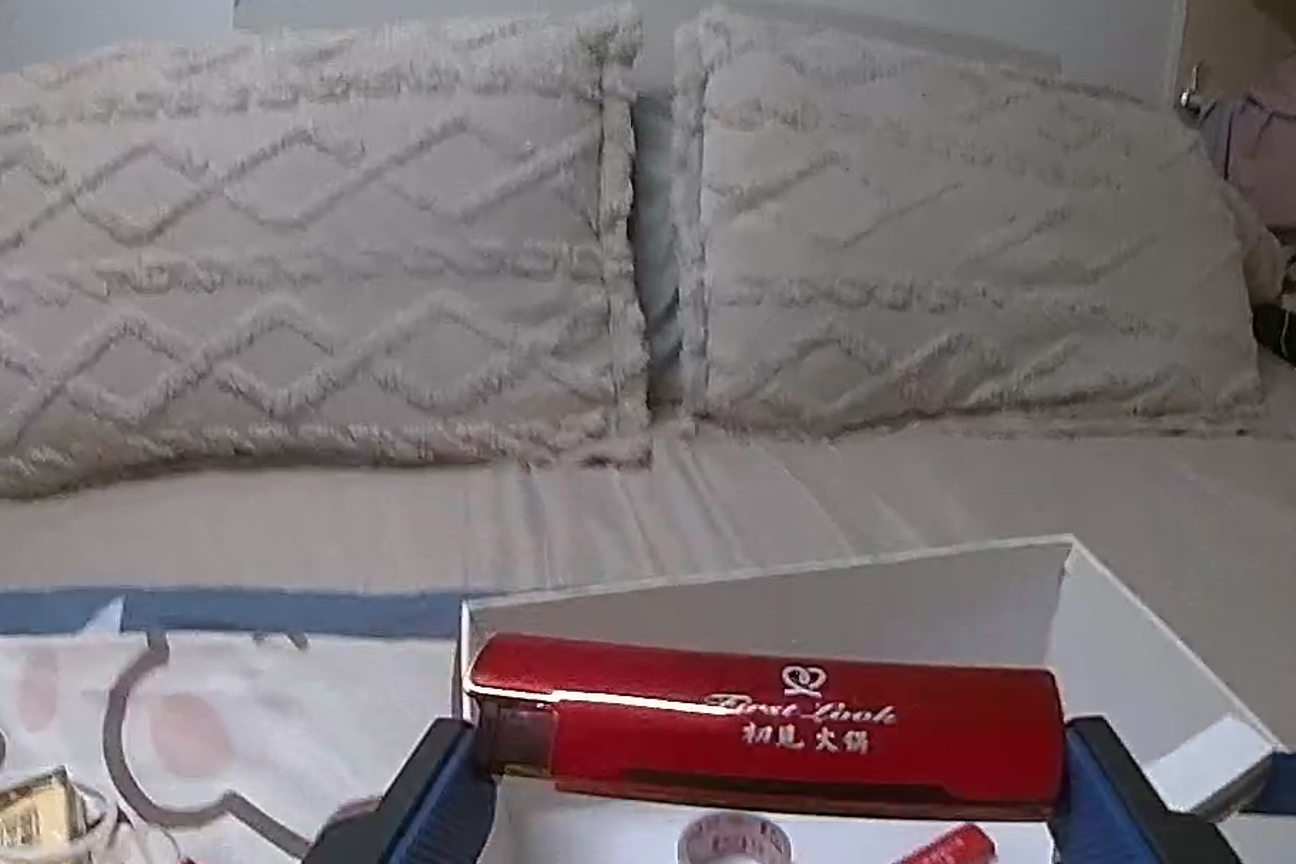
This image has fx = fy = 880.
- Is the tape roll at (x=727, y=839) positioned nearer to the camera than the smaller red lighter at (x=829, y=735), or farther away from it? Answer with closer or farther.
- farther
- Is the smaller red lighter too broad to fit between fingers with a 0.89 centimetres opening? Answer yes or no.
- yes
